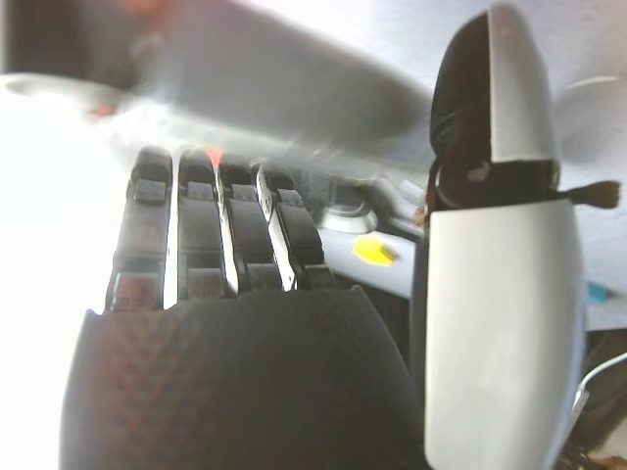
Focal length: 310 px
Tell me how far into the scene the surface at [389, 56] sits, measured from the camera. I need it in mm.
163mm
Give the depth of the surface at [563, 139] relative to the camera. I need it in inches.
6.6in
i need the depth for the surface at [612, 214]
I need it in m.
0.204m
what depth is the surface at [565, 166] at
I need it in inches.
7.2in
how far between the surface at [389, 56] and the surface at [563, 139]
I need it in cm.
10.8cm
